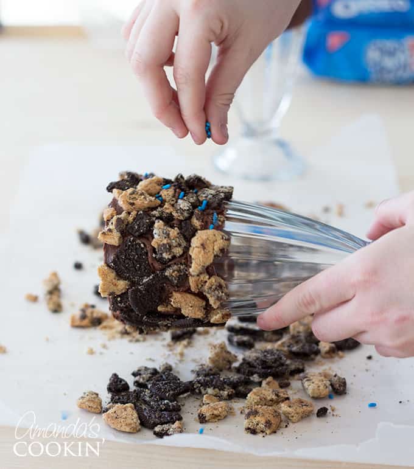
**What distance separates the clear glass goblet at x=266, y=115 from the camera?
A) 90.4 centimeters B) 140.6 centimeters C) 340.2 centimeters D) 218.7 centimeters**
A

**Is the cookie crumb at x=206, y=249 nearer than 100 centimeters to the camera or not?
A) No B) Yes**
B

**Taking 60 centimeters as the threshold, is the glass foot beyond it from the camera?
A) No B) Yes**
B

